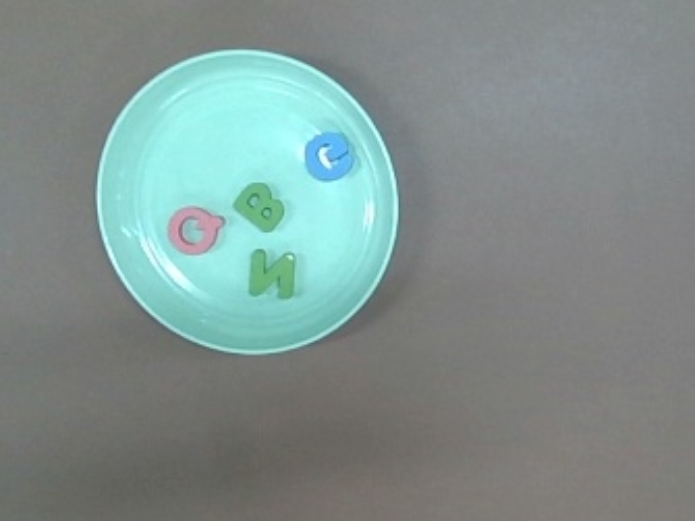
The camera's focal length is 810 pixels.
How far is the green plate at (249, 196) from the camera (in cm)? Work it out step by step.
Real span ~ 19.8 cm
Edges: (139, 93), (356, 310)
Span in pixels = sqrt((356 - 139)**2 + (310 - 93)**2) = 307 px
Depth = focal length * real span / span in pixels = 810 * 19.8 / 307 = 52.2 cm
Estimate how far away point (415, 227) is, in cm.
56.0
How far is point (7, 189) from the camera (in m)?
0.548
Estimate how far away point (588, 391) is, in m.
0.588
